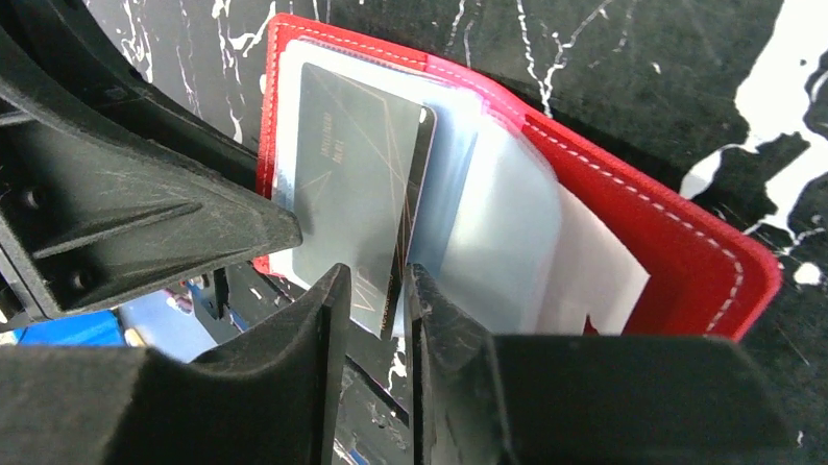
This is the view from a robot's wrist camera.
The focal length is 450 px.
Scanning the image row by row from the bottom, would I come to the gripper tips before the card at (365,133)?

Yes

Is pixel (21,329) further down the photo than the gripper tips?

Yes

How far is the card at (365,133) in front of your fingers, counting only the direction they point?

1.0 inches

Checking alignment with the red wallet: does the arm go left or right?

Right

